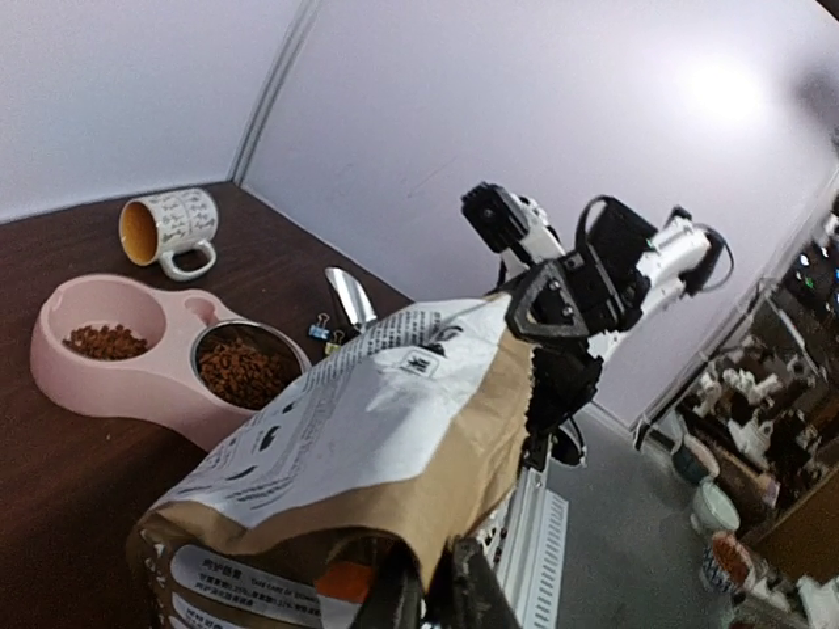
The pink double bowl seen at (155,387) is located 0.338m from the end effector's fingertips.
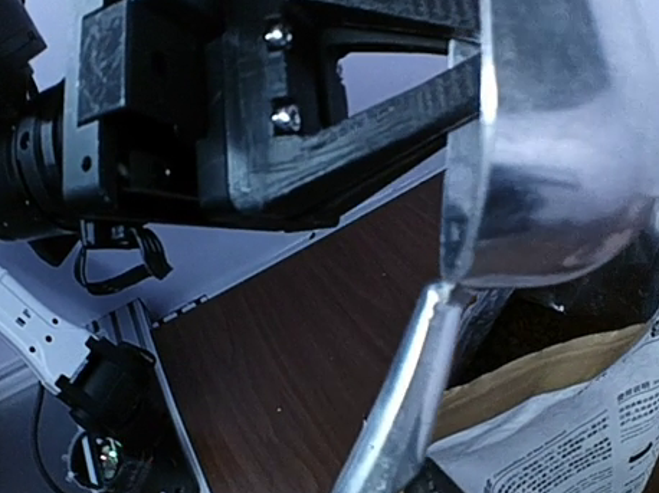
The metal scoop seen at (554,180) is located 0.079m from the end effector's fingertips.
